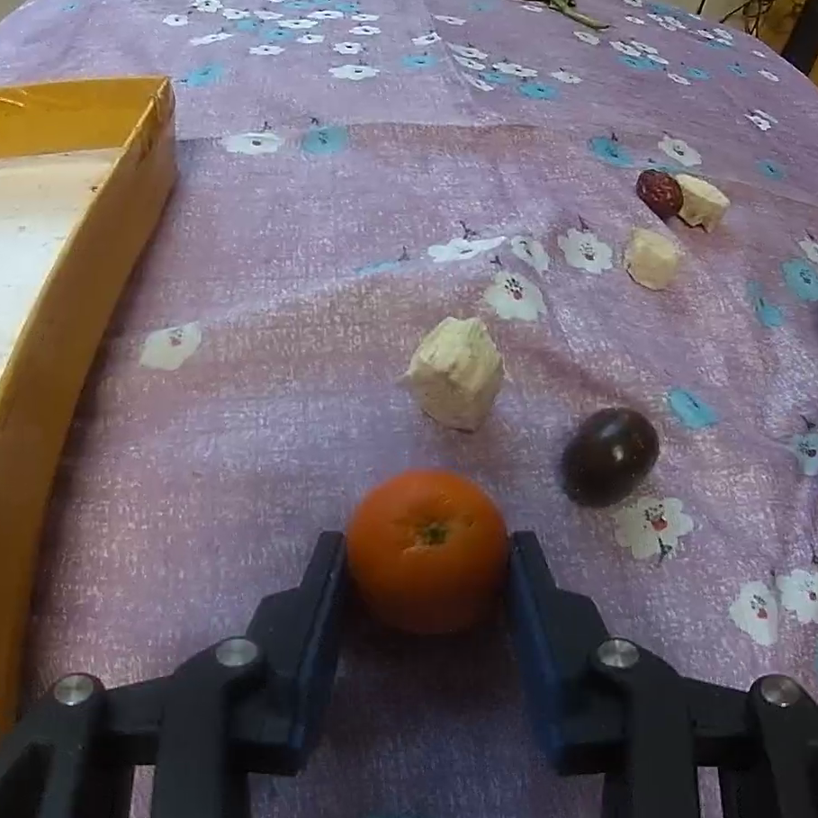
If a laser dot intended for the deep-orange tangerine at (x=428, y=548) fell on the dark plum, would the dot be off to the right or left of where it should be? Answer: Right
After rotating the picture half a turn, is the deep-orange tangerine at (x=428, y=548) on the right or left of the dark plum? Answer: Right
